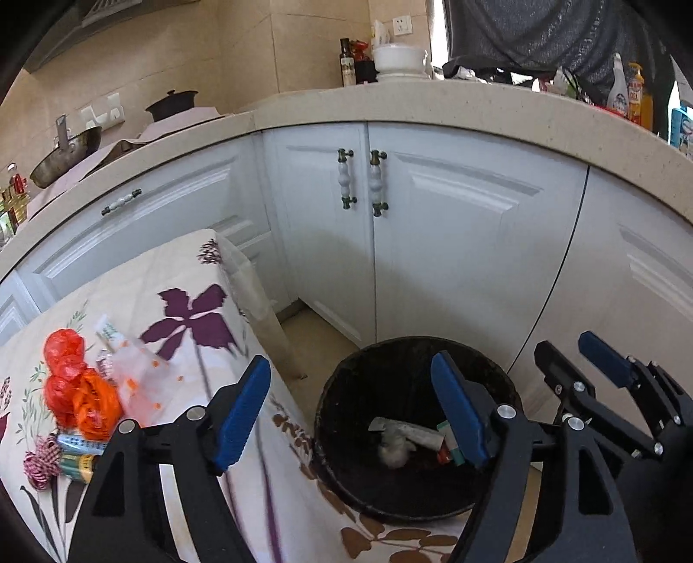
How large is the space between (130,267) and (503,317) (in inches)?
23.46

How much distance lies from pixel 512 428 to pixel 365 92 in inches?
16.39

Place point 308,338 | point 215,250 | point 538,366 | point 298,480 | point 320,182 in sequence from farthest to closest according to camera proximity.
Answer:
point 308,338, point 320,182, point 215,250, point 298,480, point 538,366

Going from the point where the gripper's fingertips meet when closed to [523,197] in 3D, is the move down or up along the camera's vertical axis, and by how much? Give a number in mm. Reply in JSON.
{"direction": "up", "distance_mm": 150}

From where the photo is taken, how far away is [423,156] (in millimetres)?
342

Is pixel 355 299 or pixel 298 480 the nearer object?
pixel 298 480

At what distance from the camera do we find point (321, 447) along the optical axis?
275 mm

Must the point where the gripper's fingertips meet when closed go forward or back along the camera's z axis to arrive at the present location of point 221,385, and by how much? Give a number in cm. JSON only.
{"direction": "forward", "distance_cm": 2.4}

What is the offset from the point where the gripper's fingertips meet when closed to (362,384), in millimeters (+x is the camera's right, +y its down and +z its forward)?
(19, 109, 261)

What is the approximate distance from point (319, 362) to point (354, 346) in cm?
13.2

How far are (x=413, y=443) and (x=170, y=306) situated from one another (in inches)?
15.84

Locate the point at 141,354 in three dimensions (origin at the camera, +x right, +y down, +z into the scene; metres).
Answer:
(-0.123, 0.038, 0.118)

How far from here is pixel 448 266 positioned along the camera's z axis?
0.41m

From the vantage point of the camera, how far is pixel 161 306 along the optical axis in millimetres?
226

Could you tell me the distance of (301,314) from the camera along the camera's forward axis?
1.04 meters

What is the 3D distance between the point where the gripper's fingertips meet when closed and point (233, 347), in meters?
0.12

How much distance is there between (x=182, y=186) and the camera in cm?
54.3

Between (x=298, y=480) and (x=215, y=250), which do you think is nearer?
(x=298, y=480)

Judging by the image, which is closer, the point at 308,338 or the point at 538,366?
the point at 538,366

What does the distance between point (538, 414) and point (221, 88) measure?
1561 millimetres

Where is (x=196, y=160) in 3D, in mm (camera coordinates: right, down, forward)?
(-392, -333, 534)

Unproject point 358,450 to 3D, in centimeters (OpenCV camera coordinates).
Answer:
(1.3, 24.9, 36.2)

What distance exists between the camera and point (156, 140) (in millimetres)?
454

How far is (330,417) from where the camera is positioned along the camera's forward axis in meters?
0.33

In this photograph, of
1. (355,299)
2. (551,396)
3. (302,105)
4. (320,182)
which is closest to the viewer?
(551,396)

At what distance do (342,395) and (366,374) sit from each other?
52mm

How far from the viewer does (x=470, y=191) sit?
1.041 feet
